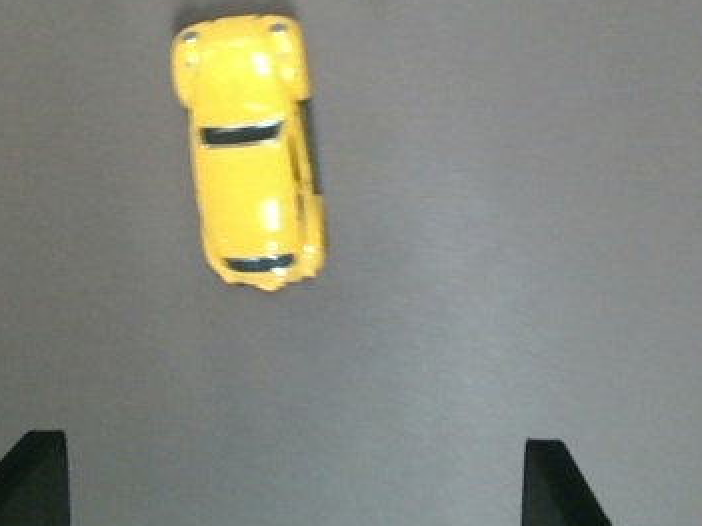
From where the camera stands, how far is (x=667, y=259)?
1.065 ft

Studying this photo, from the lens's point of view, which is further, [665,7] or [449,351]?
[449,351]

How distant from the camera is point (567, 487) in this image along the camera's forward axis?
134mm

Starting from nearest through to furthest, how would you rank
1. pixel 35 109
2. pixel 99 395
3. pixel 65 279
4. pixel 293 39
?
pixel 293 39 < pixel 35 109 < pixel 65 279 < pixel 99 395

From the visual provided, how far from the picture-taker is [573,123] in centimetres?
30.0

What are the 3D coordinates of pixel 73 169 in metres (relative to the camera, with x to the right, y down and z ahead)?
(-0.111, -0.038, 0.306)

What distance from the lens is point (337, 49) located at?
0.946ft

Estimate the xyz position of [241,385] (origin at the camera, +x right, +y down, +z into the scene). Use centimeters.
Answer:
(-4.9, 5.3, 34.8)

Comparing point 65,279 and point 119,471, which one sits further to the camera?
point 119,471

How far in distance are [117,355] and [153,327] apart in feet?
0.07

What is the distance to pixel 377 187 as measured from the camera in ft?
1.02

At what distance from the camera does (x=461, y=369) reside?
0.35 metres

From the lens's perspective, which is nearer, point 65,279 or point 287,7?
point 287,7

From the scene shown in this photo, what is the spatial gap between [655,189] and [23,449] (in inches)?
10.08

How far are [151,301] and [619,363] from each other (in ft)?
0.67

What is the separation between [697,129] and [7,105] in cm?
27.0

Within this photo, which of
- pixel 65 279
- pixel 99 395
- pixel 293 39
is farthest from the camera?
pixel 99 395

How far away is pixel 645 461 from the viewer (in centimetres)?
36.7

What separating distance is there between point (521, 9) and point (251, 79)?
4.09 inches

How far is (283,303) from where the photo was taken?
332 mm

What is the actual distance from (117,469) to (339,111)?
197 mm

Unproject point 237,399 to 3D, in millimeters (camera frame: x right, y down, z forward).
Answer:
(-51, 60, 351)

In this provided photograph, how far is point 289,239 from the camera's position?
28.7 cm
